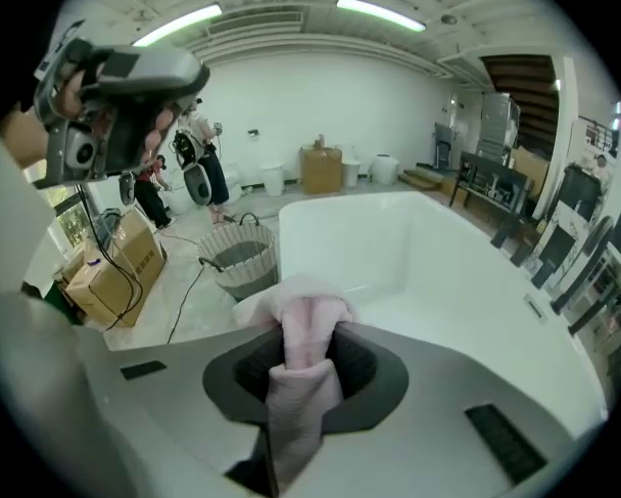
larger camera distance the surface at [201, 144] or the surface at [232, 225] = The surface at [201, 144]
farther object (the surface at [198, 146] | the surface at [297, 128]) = The surface at [297, 128]
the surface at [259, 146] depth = 2.49 m
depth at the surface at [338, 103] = 2.18 m
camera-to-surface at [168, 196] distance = 2.09 m
